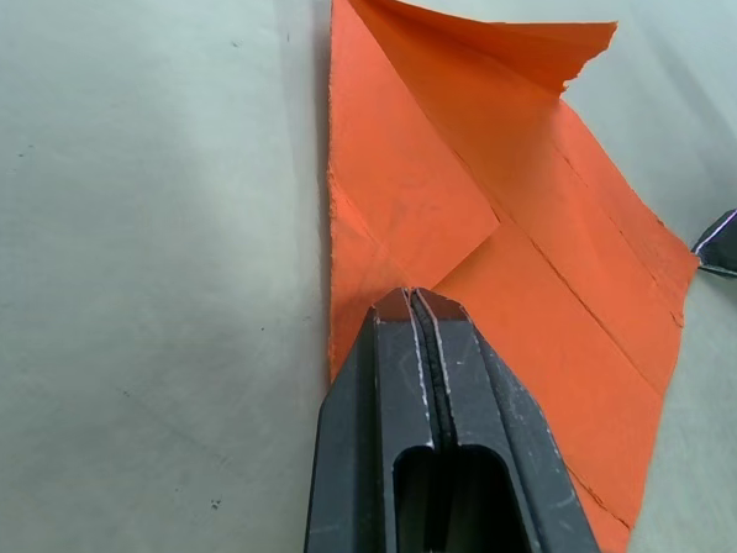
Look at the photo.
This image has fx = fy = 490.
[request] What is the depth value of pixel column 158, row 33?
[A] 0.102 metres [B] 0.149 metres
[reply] [A] 0.102 metres
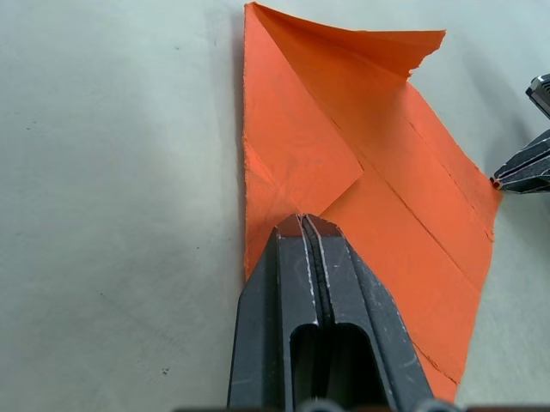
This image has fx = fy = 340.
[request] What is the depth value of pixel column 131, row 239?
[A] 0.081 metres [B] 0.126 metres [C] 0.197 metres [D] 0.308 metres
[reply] [A] 0.081 metres
